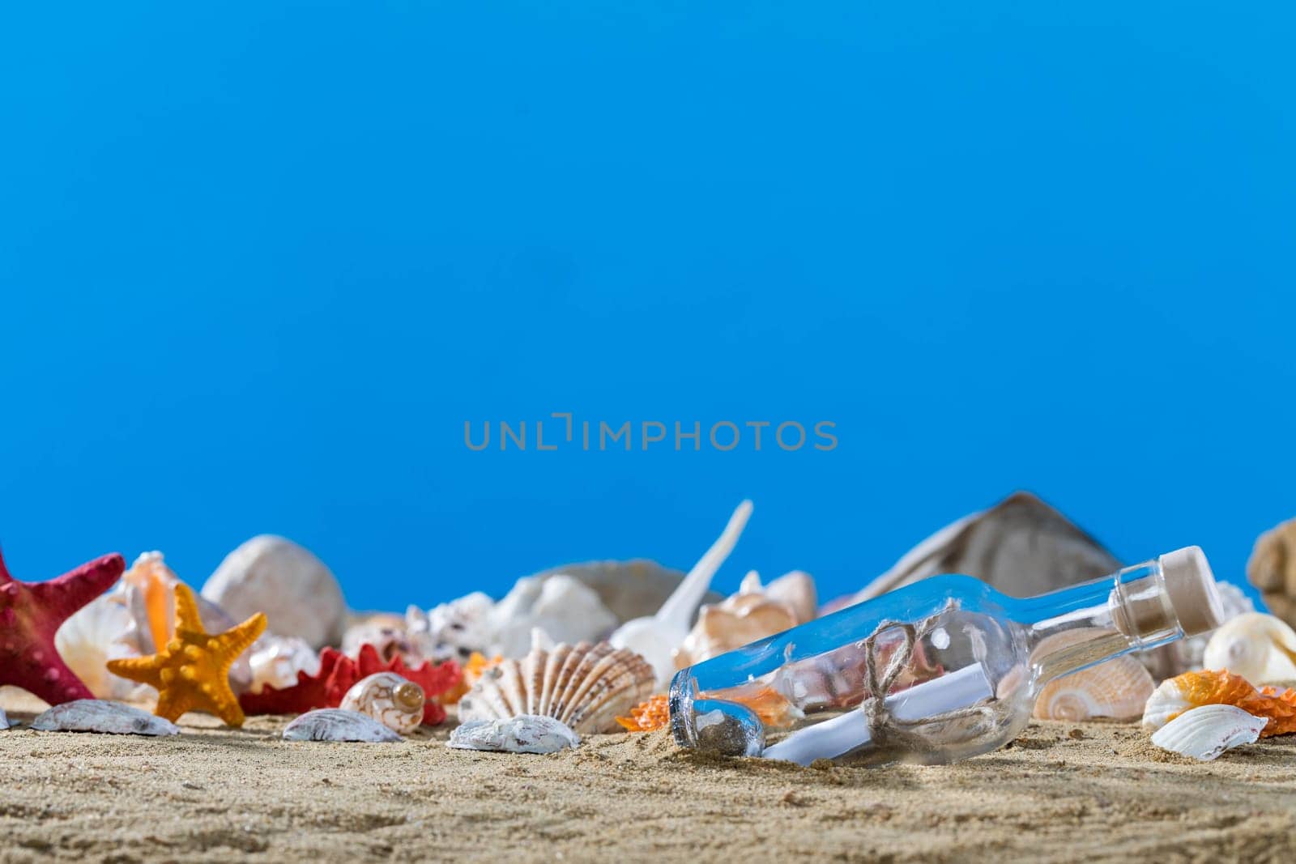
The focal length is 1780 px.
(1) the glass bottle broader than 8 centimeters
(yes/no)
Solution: no
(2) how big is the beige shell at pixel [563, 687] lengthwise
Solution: 5.9 centimeters
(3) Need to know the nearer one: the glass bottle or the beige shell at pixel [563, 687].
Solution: the glass bottle
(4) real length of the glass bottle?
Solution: 12.5 centimeters
